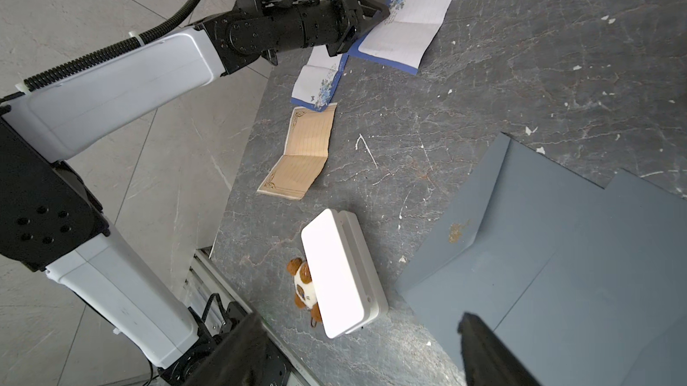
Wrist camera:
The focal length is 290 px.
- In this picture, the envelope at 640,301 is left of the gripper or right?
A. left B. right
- B
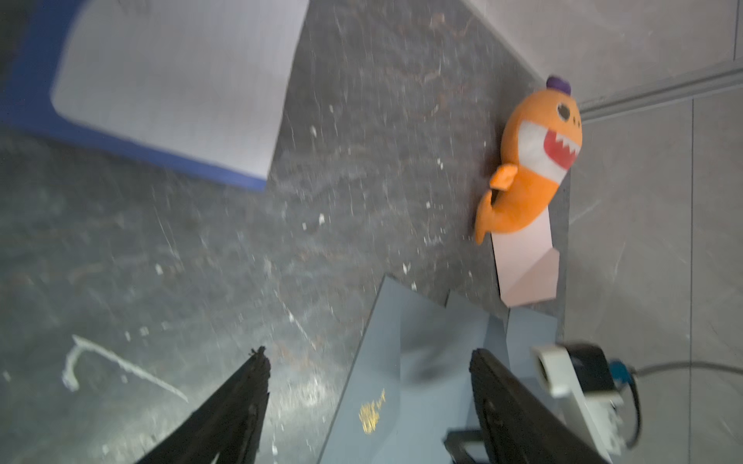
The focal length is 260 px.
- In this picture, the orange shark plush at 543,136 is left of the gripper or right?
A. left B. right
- B
